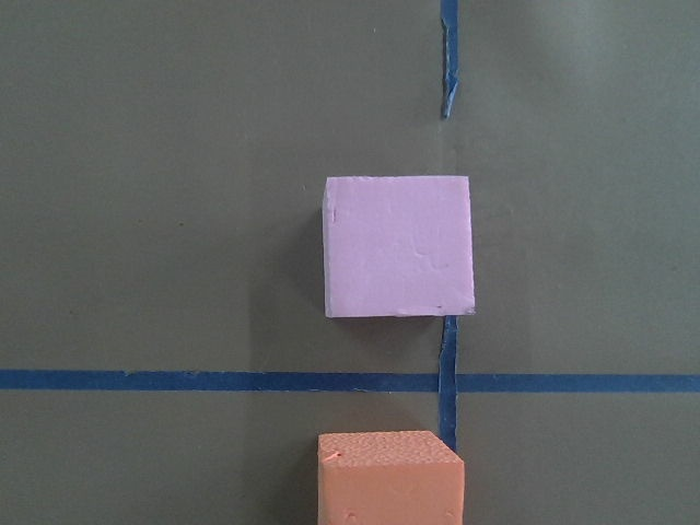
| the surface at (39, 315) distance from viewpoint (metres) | 0.256 |
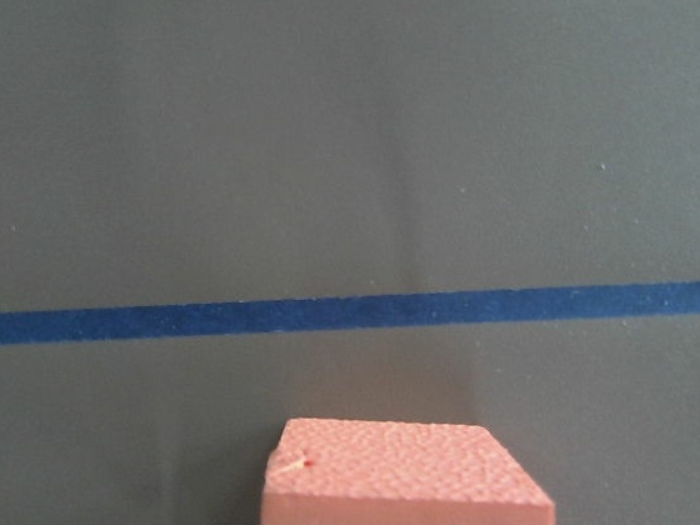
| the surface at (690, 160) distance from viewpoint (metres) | 0.181 |
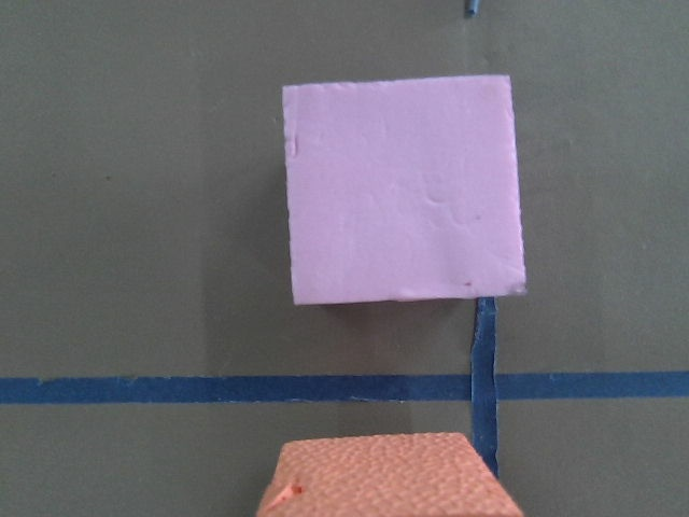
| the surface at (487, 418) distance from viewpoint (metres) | 0.188 |
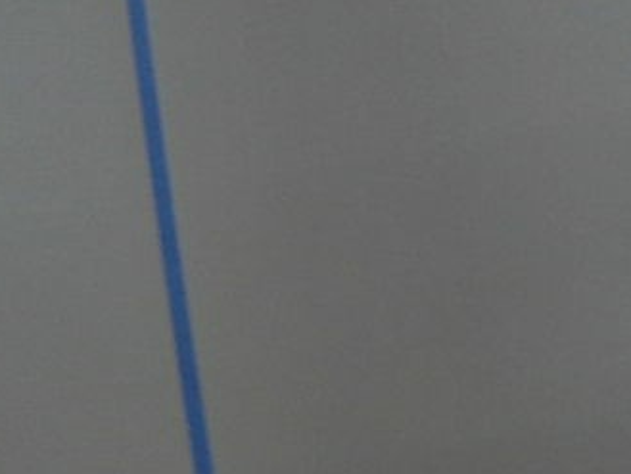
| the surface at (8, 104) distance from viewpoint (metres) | 0.505 |
